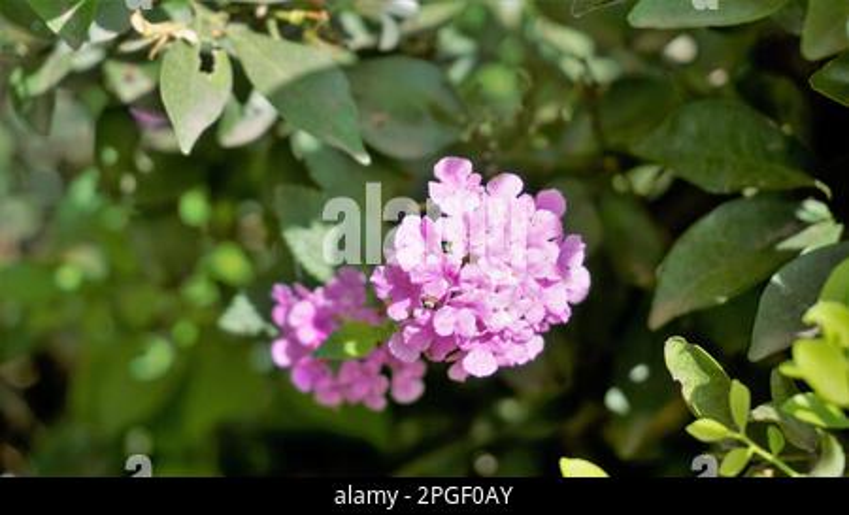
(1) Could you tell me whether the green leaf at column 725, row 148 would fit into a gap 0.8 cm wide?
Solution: no
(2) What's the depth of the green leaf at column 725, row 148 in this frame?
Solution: 18.6 in
